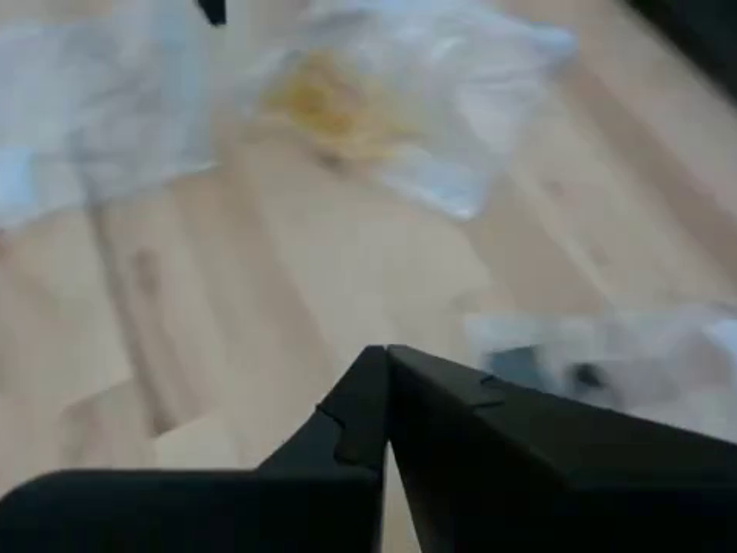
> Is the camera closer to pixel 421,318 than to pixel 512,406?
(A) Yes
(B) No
B
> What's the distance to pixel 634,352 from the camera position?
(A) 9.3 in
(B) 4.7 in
A
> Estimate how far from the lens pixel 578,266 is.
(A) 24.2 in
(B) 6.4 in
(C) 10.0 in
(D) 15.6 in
C
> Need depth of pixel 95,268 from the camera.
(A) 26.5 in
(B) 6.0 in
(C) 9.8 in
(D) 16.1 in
C
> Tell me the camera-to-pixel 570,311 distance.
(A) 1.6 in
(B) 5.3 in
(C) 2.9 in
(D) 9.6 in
D
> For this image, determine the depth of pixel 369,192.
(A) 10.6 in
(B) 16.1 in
A
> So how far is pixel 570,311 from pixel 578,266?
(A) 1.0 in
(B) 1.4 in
A
